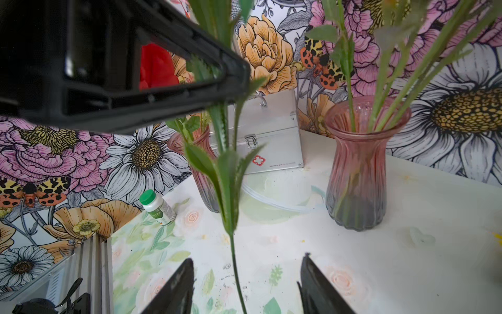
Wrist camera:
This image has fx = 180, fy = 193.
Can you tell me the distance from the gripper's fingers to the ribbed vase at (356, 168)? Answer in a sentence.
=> Distance is 0.241m.
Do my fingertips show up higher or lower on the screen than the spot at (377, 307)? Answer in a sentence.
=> The fingertips are higher in the photo.
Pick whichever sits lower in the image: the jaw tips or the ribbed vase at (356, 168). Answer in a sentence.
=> The jaw tips are lower in the image.
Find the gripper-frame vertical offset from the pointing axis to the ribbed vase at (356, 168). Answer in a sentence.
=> It's 0.036m down in the gripper's frame.
